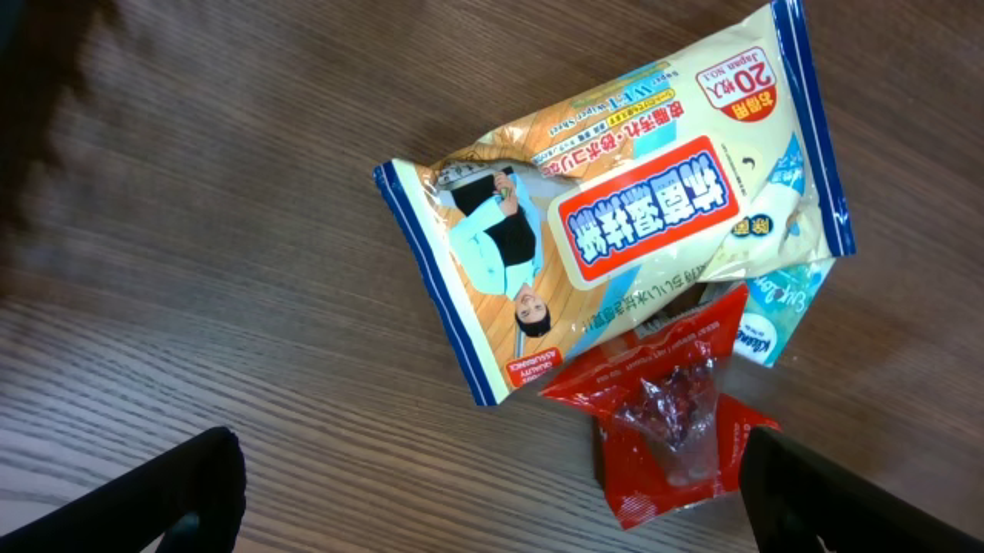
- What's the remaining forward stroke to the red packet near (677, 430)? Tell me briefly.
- Approximately 116 mm.
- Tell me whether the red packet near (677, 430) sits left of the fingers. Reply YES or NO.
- NO.
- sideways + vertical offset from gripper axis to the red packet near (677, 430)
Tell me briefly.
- You'd move 91 mm right and 103 mm down.
